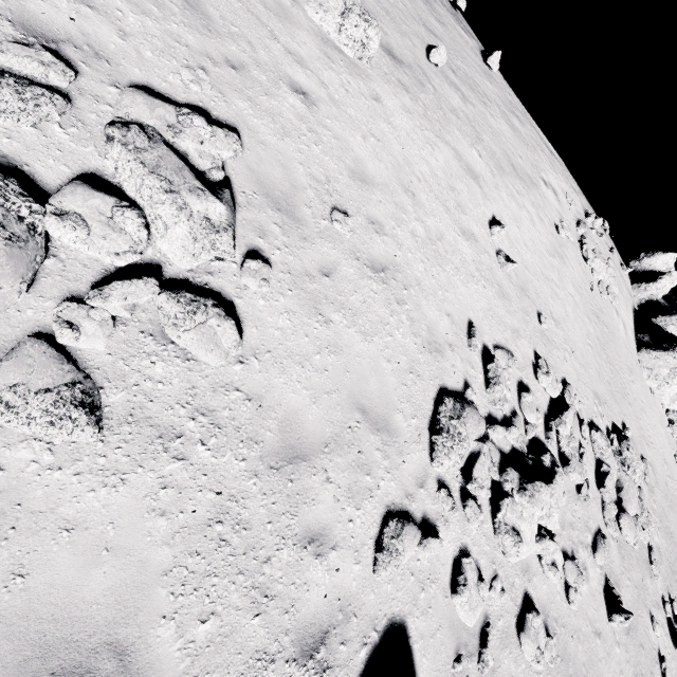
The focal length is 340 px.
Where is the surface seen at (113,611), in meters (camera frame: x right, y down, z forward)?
(-2.05, 2.50, 3.09)

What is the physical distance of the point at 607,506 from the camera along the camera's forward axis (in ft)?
36.1

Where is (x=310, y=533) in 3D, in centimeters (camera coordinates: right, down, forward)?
(-37, 260, 450)

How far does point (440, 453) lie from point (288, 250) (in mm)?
4626

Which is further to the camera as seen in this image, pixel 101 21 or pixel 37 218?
pixel 101 21

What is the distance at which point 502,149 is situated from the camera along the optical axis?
45.9 feet

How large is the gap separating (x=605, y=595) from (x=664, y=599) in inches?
267

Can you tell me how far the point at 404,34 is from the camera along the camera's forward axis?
11.6m

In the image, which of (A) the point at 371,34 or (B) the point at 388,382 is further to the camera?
(A) the point at 371,34

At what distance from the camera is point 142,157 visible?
408cm

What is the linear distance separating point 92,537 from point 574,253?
20.0 m

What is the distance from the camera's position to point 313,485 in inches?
186

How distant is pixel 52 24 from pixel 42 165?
7.23 ft

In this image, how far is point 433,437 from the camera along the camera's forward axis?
21.3 feet

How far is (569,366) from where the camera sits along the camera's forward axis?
40.2 ft

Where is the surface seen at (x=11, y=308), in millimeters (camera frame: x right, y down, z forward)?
(-3170, -292, 3277)

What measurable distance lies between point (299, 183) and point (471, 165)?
810 cm

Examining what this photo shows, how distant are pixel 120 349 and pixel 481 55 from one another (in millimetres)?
21277

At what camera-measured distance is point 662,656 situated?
442 inches

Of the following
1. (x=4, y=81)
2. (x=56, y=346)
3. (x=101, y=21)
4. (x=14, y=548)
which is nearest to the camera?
(x=14, y=548)

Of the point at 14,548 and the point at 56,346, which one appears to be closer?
the point at 14,548

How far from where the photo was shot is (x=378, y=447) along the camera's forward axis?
18.6 feet

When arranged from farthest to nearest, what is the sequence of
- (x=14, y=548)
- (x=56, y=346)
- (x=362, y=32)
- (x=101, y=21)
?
1. (x=362, y=32)
2. (x=101, y=21)
3. (x=56, y=346)
4. (x=14, y=548)
